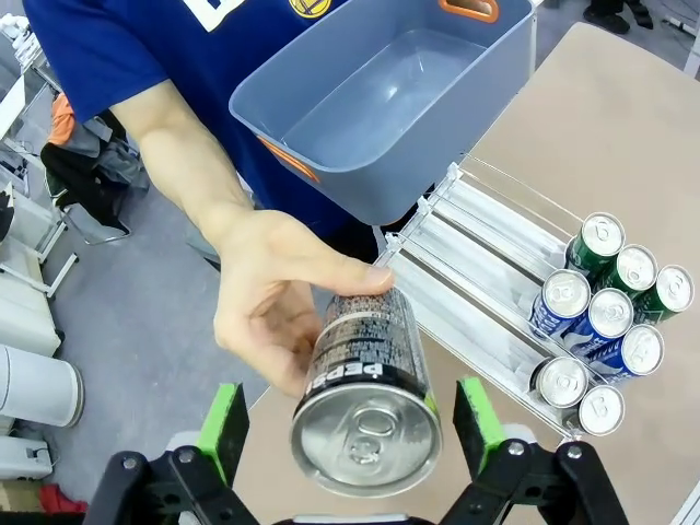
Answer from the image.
measured depth of the black Pepsi can at pixel (x=365, y=377):
11.5 cm
farther object (the blue-grey bin at pixel (x=382, y=97) | point (x=301, y=255)):
the blue-grey bin at pixel (x=382, y=97)
the dispenser at pixel (x=481, y=263) camera distance:
52.8 cm
Distance (the black Pepsi can at pixel (x=365, y=377), the dispenser at pixel (x=481, y=263)):
45.1 cm
